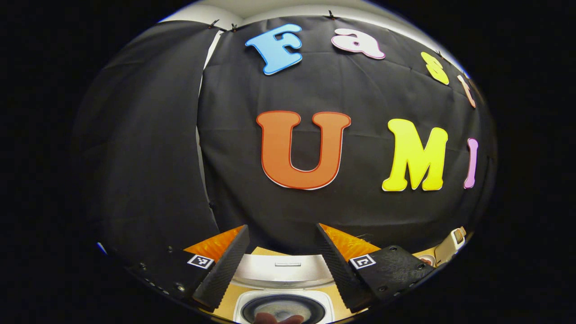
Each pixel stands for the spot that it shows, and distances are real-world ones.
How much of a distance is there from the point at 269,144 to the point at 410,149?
1.609 ft

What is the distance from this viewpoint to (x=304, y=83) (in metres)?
0.412

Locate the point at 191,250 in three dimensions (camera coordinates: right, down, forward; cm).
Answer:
(-7.2, 7.3, 7.1)

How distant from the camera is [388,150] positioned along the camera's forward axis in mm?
380

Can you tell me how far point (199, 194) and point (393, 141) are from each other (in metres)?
0.738

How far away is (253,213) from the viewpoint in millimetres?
498

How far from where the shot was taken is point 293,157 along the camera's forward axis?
0.459 meters

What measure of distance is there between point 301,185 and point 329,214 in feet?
0.490

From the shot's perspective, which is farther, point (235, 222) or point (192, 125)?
point (235, 222)

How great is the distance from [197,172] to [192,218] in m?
0.216

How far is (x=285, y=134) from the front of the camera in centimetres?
45.3

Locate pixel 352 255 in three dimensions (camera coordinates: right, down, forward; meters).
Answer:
(0.046, 0.073, 0.075)

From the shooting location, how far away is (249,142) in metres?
0.479

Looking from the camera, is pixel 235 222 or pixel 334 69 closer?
pixel 334 69

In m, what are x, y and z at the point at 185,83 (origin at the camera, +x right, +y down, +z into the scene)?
(-0.401, -0.359, 0.366)

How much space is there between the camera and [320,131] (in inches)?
16.87

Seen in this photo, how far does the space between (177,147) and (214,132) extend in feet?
0.522

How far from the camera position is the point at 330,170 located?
432 mm

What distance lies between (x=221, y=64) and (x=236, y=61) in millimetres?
72

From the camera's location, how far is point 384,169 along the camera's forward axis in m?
0.392

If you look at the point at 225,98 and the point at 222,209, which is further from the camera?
the point at 222,209
